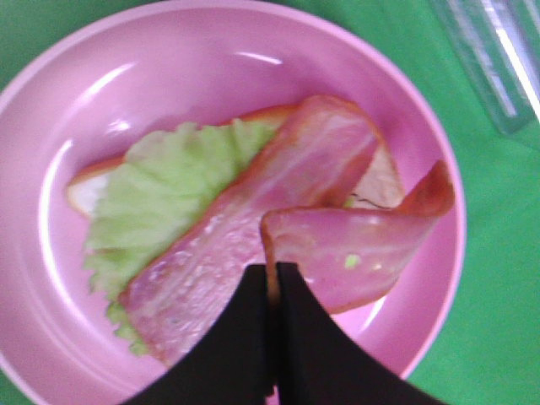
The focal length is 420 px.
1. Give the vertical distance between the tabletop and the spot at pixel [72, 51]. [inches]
It's 1.2 inches up.
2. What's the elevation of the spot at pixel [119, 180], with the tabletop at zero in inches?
It's 1.0 inches up.
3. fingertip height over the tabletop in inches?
The drop is 3.3 inches.
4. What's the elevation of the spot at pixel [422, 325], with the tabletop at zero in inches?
It's 1.1 inches up.
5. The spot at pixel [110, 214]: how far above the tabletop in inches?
Its height is 1.0 inches.
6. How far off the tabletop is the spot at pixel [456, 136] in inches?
Its height is 0.0 inches.
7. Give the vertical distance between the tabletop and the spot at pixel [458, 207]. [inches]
It's 1.2 inches up.
